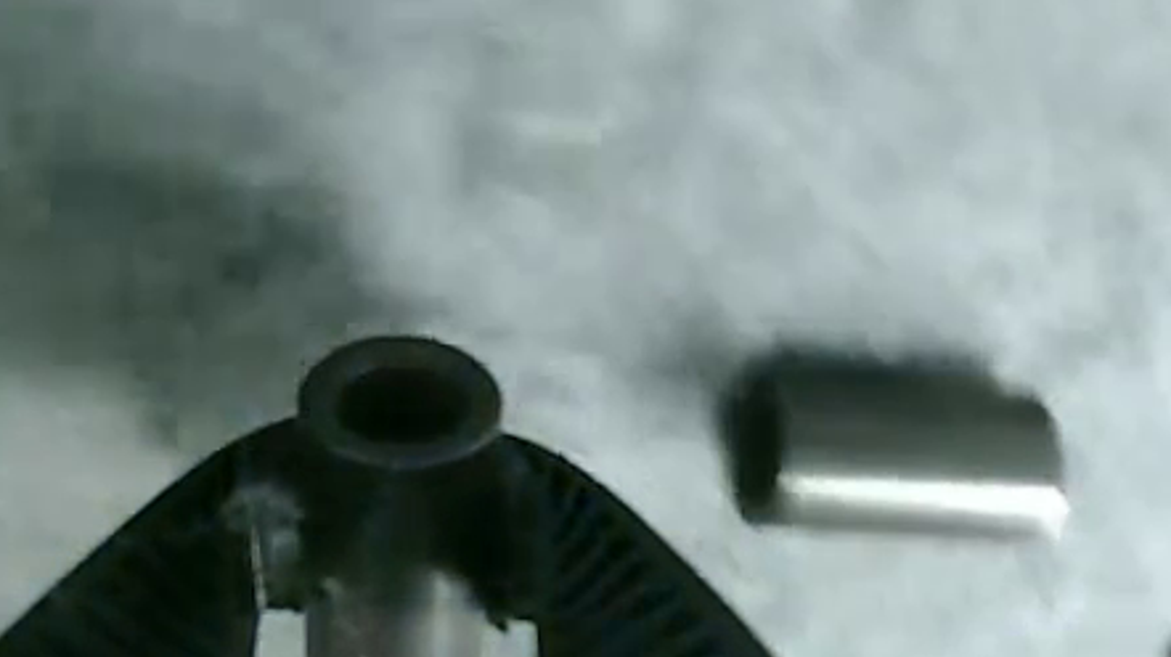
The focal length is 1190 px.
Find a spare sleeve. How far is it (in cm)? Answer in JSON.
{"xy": [896, 451], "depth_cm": 12.8}
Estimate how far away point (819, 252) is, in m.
0.127
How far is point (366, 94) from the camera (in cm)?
11.0
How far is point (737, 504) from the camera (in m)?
0.139
